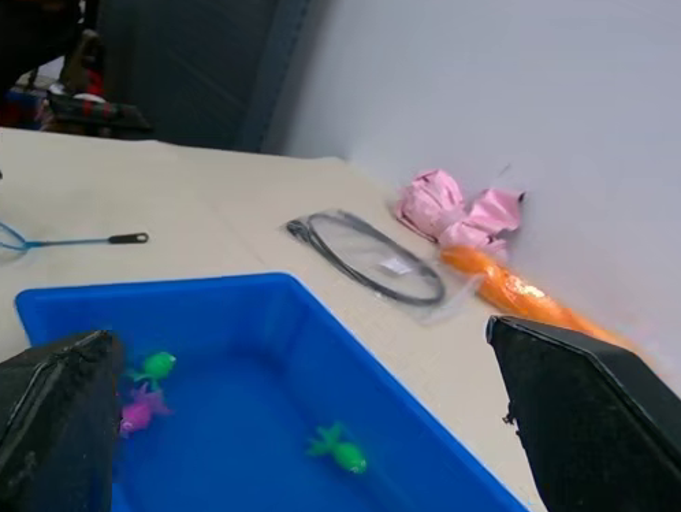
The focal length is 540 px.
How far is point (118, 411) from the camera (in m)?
0.099
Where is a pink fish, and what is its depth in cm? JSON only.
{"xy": [148, 403], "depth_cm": 31.6}
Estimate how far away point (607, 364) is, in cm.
7.1
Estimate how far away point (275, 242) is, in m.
0.630
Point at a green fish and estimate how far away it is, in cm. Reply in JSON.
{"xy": [157, 367], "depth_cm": 33.3}
